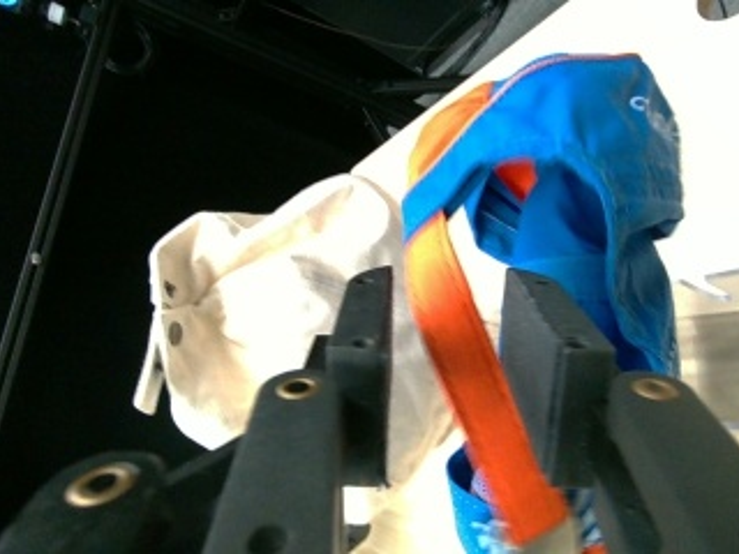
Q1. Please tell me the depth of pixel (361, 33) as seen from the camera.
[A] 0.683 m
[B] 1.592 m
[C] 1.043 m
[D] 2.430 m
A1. B

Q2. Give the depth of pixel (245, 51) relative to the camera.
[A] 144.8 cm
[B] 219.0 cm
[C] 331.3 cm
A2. A

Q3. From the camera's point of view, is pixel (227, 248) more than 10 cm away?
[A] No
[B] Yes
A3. B

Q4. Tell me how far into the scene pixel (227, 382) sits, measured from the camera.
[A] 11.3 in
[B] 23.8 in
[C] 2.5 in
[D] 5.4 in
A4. A

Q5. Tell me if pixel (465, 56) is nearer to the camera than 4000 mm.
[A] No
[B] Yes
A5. B

